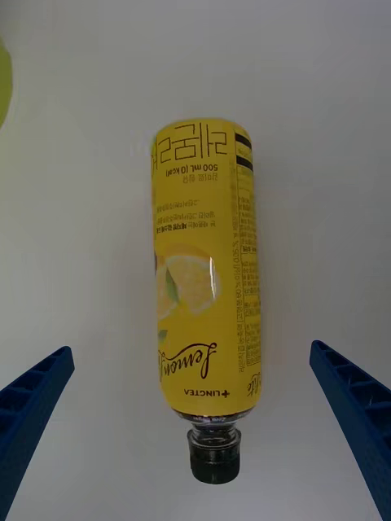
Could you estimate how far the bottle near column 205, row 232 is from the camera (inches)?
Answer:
6.6
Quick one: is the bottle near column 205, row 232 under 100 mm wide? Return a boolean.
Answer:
True
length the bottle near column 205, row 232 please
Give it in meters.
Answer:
0.202
